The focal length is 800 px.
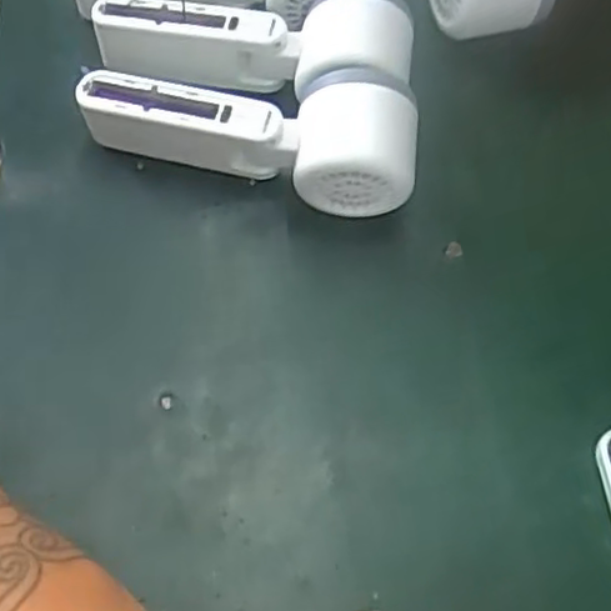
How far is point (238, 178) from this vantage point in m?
0.413

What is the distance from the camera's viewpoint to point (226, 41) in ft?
1.323

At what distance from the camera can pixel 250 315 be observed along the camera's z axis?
38.8 cm

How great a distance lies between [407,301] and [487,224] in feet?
0.197

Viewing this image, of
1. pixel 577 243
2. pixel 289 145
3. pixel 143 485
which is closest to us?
pixel 143 485

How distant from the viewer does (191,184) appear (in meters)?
0.415

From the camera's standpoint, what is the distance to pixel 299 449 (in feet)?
1.215

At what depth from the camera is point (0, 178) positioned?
41.0 cm

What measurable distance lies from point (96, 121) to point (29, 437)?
15.6 cm

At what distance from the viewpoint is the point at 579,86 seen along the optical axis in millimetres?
457

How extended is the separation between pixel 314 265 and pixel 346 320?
0.106ft

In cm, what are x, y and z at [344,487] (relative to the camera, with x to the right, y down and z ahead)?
(1.6, 8.1, 36.4)

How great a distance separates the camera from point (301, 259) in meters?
0.404

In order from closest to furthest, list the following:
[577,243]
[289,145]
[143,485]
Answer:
[143,485] < [289,145] < [577,243]

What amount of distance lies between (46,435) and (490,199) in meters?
0.249

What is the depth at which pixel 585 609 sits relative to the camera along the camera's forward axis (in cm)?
34.9

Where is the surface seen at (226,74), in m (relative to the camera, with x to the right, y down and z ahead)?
(-0.042, -0.123, 0.419)

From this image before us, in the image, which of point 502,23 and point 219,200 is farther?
point 502,23

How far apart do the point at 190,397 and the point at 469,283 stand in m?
0.149

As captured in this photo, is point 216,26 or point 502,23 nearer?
point 216,26

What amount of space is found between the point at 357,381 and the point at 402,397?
0.072ft

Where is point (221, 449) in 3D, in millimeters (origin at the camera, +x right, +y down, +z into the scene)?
(-38, 65, 363)
